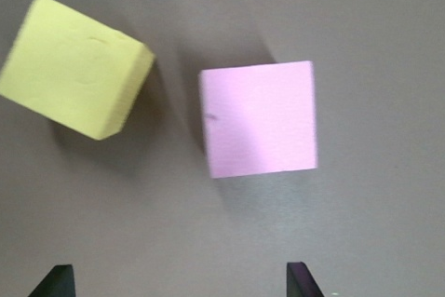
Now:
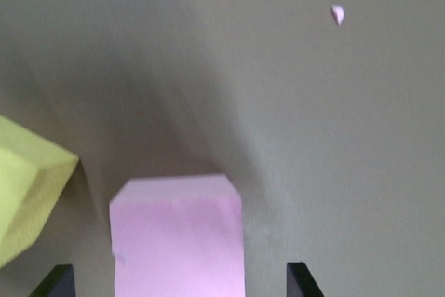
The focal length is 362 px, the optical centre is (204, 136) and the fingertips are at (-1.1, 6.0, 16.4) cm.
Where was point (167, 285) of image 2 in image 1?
[251, 137]
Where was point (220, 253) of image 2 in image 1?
[294, 111]
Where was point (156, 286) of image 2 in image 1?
[243, 138]
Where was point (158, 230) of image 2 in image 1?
[243, 92]
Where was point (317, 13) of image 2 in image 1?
out of view
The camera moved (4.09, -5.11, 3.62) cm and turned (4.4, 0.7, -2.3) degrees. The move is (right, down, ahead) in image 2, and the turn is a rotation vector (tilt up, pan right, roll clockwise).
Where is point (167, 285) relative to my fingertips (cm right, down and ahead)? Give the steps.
In image 1: (251, 137)
Lens distortion: small
Without the rotation = (251, 137) rotated by (-4.4, -0.7, 2.3) degrees = (246, 167)
Disparity in y = 167 - 285 = -118 px
Pixels from centre = 167 - 136 = 31 px
Depth = (focal length × move down - pixels from centre × move ahead) / disparity = (362 × (-5.11) - 31 × 3.62) / (-118) = (-1849.82 - 112.22) / (-118) = -1962.04 / (-118) = 16.6 cm
Right of the camera = (x - centre x) × depth / focal length = (167 - 204) × 16.6 / 362 = -1.7 cm
Down from the camera = (y - centre y) × depth / focal length = (285 - 136) × 16.6 / 362 = 6.8 cm
Offset = (right, down, depth) - fingertips = (-1.7, 6.8, 16.6) - (-1.1, 6.0, 16.4) = (-0.6, 0.8, 0.2) cm
Between the fingers? yes
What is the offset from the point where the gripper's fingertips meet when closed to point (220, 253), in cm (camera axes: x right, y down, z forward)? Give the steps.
In image 1: (294, 111)
Lens distortion: small
Without the rotation = (294, 111) rotated by (-4.4, -0.7, 2.3) degrees = (290, 142)
Disparity in y = 142 - 253 = -111 px
Pixels from centre = 142 - 136 = 6 px
Depth = (focal length × move down - pixels from centre × move ahead) / disparity = (362 × (-5.11) - 6 × 3.62) / (-111) = (-1849.82 - 21.72) / (-111) = -1871.54 / (-111) = 16.9 cm
Right of the camera = (x - centre x) × depth / focal length = (220 - 204) × 16.9 / 362 = 0.7 cm
Down from the camera = (y - centre y) × depth / focal length = (253 - 136) × 16.9 / 362 = 5.5 cm
Offset = (right, down, depth) - fingertips = (0.7, 5.5, 16.9) - (-1.1, 6.0, 16.4) = (1.8, -0.5, 0.5) cm
Between the fingers? yes
